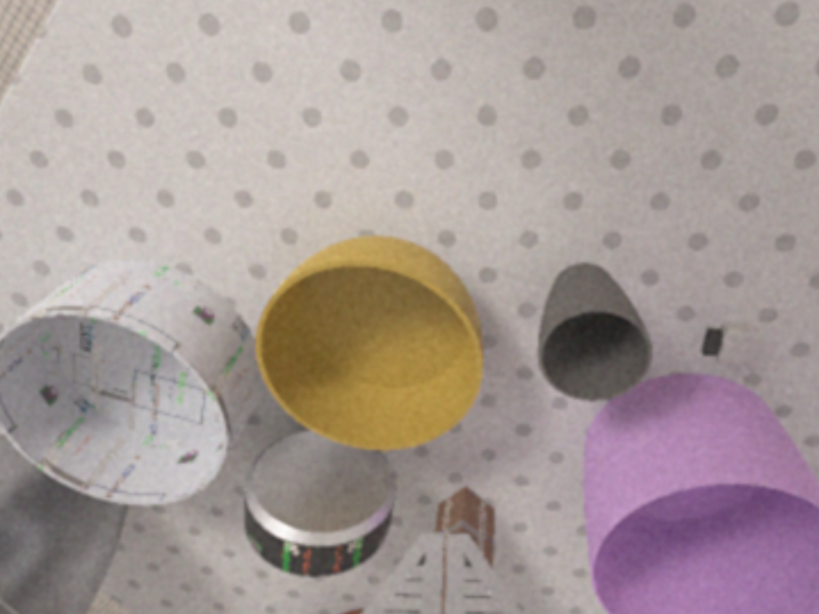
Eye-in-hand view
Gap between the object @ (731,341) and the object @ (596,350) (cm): 5.0 centimeters
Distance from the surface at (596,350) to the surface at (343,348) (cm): 14.3 centimeters
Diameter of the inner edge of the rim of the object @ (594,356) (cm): 4.7 centimeters
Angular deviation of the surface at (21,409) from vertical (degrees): 0 deg
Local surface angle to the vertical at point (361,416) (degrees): 7 deg
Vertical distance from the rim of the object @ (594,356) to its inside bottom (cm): 5.8 centimeters
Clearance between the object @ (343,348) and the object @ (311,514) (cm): 3.0 centimeters
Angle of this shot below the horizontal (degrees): 58 deg
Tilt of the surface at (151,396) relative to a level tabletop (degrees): 0 deg
